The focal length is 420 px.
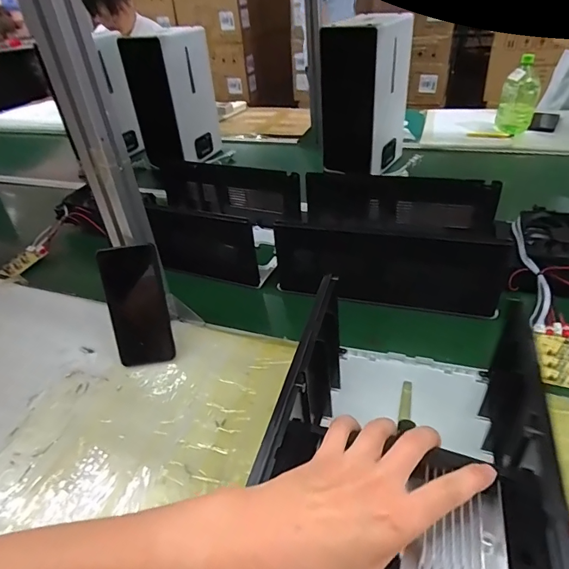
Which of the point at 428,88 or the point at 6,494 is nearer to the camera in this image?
the point at 6,494

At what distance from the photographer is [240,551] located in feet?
0.763

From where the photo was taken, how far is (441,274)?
61.9 centimetres

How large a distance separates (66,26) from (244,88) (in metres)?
2.435

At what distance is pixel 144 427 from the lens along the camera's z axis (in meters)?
0.501

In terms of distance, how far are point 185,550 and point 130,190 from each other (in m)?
0.419

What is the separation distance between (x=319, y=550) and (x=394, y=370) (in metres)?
0.323

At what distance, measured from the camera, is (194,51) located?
3.497 feet

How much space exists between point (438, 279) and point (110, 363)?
48.6 cm

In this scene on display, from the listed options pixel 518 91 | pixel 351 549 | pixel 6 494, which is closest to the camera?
pixel 351 549

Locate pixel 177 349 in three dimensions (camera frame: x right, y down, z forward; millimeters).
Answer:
(-151, 92, 590)

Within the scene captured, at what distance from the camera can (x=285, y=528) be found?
24.4 cm

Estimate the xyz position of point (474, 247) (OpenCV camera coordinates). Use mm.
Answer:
(272, -53, 601)

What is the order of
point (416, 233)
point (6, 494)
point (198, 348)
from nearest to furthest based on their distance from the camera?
point (6, 494) < point (198, 348) < point (416, 233)

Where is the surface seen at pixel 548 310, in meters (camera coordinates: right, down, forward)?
(0.360, 0.035, 0.571)

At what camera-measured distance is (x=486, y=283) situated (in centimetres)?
60.2

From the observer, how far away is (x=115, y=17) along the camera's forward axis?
5.063 feet

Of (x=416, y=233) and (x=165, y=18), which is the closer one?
(x=416, y=233)

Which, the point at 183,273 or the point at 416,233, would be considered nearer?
the point at 183,273

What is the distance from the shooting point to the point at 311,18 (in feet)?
3.499

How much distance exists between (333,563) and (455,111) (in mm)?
1484

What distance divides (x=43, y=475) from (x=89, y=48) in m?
0.459

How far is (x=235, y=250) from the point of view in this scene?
0.680 meters
